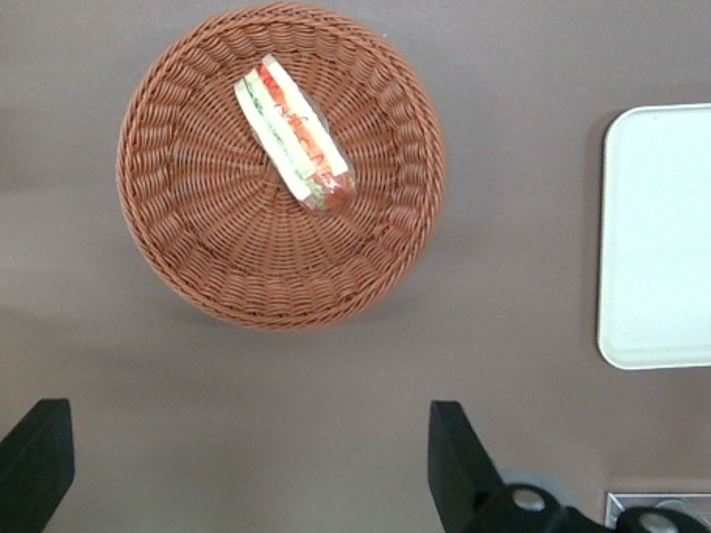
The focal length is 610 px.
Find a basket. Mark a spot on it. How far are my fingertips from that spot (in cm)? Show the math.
Where the fingertips would meet: pixel (255, 409), depth ≈ 16.3 cm
Basket: pixel (170, 225), depth ≈ 58.2 cm
Forward = object depth − fingertip depth = 58.2 − 16.3 = 41.9 cm
Right of the fingertips ≈ -11.3 cm
Down from the fingertips ≈ -4.3 cm
Total distance = √(forward² + right² + down²) = √(41.9² + (-11.3)² + (-4.3)²) = 43.6 cm
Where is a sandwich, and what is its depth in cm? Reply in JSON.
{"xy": [292, 134], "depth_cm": 48.5}
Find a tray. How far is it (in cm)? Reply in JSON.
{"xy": [703, 239], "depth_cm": 59.7}
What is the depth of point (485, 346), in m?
0.623
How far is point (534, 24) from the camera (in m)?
0.565
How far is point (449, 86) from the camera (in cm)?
57.7
